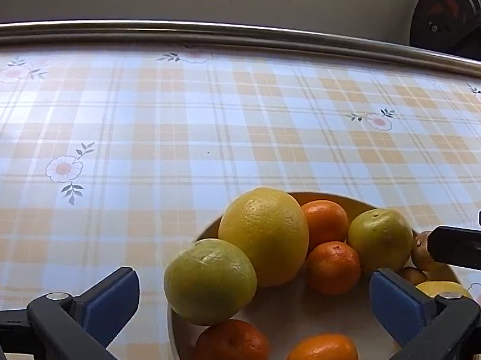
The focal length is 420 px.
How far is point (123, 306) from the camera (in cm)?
12.6
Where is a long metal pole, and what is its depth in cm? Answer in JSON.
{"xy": [205, 32], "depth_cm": 49.1}
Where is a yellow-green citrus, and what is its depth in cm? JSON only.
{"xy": [209, 281], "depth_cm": 19.3}
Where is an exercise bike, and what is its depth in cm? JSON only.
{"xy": [476, 8], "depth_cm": 113.5}
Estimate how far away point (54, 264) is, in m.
0.25
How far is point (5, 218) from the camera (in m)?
0.26
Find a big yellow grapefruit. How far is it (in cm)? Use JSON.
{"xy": [263, 237], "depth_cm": 23.0}
